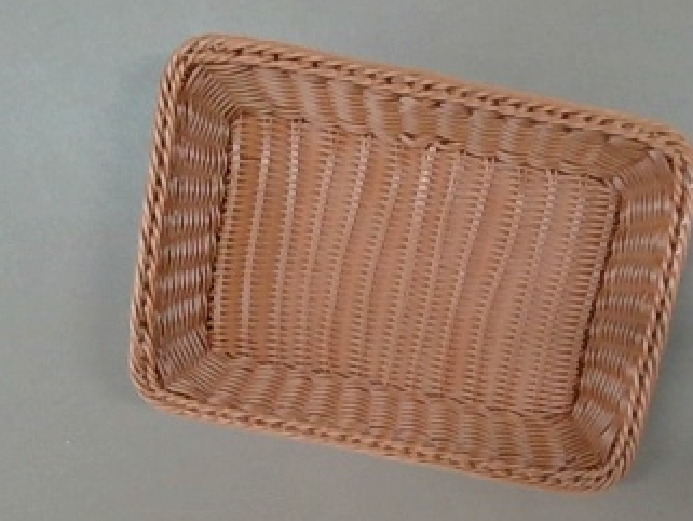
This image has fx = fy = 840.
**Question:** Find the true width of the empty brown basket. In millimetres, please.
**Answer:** 243 mm

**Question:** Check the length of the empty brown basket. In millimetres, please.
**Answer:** 346 mm

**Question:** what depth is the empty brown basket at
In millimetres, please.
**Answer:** 570 mm

